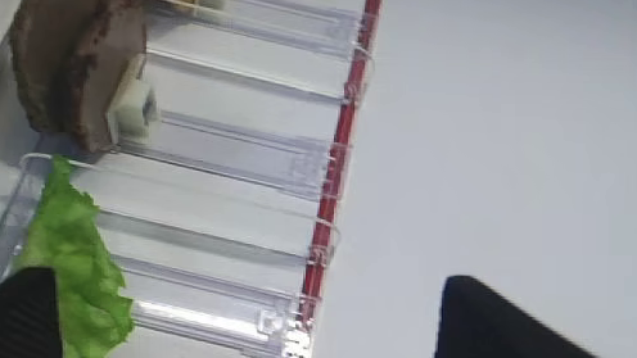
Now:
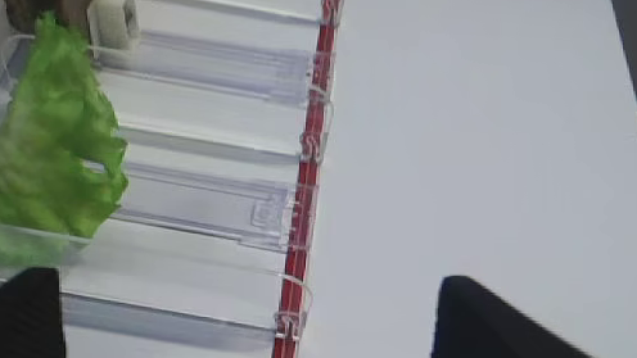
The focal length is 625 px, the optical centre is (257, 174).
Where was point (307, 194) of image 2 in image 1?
[310, 306]
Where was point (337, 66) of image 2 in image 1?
[353, 156]
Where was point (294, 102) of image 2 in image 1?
[307, 194]
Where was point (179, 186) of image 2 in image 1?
[187, 289]
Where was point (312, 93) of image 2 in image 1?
[326, 188]
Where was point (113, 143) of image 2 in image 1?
[119, 299]
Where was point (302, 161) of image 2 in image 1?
[309, 264]
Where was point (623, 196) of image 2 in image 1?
[624, 320]
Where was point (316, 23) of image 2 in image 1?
[337, 101]
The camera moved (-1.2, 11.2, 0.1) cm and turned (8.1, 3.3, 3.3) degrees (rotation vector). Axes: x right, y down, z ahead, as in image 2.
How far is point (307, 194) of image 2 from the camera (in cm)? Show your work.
Match in image 1: (310, 306)
Lens distortion: small
Corrected for the turn = (310, 306) rotated by (-8.1, -3.3, -3.3) degrees = (286, 399)
Disparity in y = 399 − 194 = 205 px
Pixels from centre = 399 − 174 = 225 px
Depth = (focal length × move down − pixels from centre × move ahead) / disparity = (625 × 11.2 − 225 × 0.1) / 205 = (7000 − 22.5) / 205 = 6977.5 / 205 = 34.0 cm
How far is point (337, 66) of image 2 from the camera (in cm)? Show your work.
Match in image 1: (353, 156)
Lens distortion: small
Corrected for the turn = (353, 156) rotated by (-8.1, -3.3, -3.3) degrees = (318, 240)
Disparity in y = 240 − 66 = 174 px
Pixels from centre = 240 − 174 = 66 px
Depth = (focal length × move down − pixels from centre × move ahead) / disparity = (625 × 11.2 − 66 × 0.1) / 174 = (7000 − 6.6) / 174 = 6993.4 / 174 = 40.2 cm
